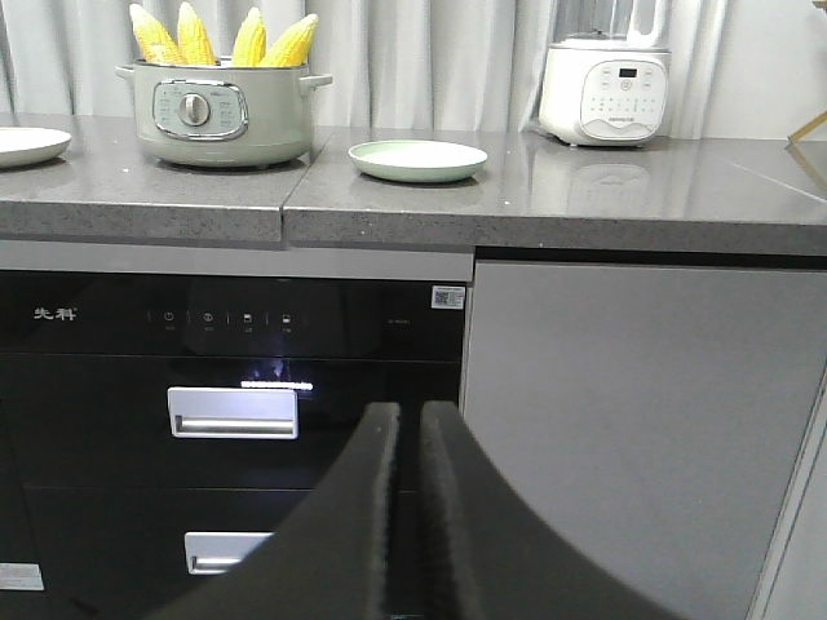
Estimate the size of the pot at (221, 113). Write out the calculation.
Actual size: about 23.1 cm
Edges: (135, 112), (310, 116)
Apparent size = sqrt((310 - 135)^2 + (116 - 112)^2) = 175 px
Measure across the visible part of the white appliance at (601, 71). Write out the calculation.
Actual size: about 21.0 cm
Edges: (545, 70), (667, 73)
Apparent size = sqrt((667 - 545)^2 + (73 - 70)^2) = 122 px
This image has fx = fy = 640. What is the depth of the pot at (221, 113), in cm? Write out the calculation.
Depth = focal length * actual size / apparent size = 640 * 23.1 / 175 = 84.5 cm
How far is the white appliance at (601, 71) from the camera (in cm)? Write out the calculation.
Depth = focal length * actual size / apparent size = 640 * 21.0 / 122 = 110.2 cm
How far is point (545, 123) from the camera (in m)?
1.217
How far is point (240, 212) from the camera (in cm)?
72.3
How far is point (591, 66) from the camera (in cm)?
108.6
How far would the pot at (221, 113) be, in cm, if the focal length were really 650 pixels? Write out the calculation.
Depth = focal length * actual size / apparent size = 650 * 23.1 / 175 = 85.8 cm
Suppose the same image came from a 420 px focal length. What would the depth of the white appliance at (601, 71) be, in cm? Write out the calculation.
Depth = focal length * actual size / apparent size = 420 * 21.0 / 122 = 72.3 cm
